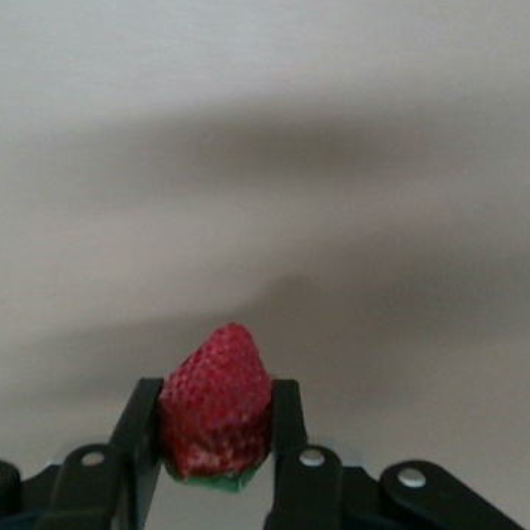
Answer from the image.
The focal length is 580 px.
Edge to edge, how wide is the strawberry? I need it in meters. Around 0.029m across.
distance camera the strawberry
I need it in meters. 0.143m.
